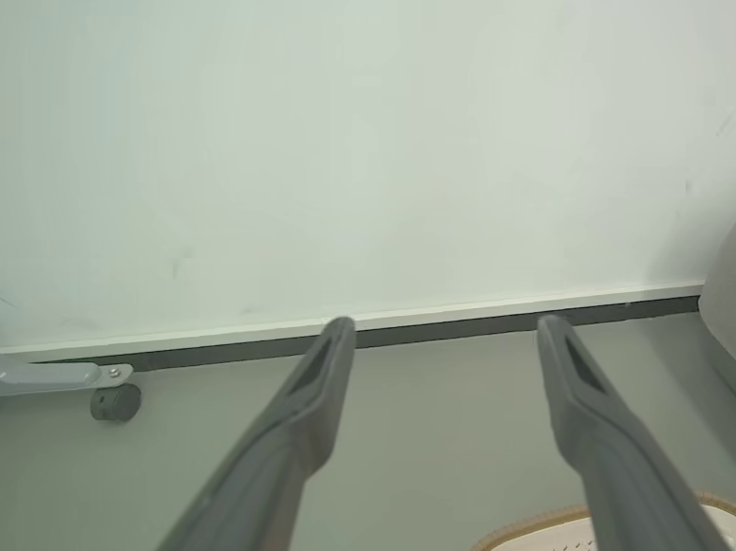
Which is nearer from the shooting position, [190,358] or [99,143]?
[99,143]

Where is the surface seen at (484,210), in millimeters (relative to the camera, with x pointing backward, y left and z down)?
(-657, -172, -96)

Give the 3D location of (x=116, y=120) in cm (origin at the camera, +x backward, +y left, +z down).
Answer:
(-60.0, 29.2, -18.1)

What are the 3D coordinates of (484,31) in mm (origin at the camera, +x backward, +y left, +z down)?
(-544, -139, -288)

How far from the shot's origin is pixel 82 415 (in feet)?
2.407

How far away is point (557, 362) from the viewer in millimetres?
94

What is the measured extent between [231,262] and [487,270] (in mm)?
382

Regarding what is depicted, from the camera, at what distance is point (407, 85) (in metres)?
0.577

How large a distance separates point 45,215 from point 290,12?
1.351 ft

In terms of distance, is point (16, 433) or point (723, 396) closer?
point (723, 396)

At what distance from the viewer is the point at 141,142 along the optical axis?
613 mm

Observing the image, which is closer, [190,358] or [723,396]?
[723,396]

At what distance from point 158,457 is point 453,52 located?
0.655m

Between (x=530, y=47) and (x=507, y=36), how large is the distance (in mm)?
32

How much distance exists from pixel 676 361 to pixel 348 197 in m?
0.578

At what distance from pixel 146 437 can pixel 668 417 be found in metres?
0.753

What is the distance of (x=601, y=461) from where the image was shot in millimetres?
71

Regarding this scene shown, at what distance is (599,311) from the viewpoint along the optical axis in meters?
0.747

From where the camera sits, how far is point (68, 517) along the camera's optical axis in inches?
23.36

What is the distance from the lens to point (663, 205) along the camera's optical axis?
653mm

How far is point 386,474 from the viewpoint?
0.586 meters
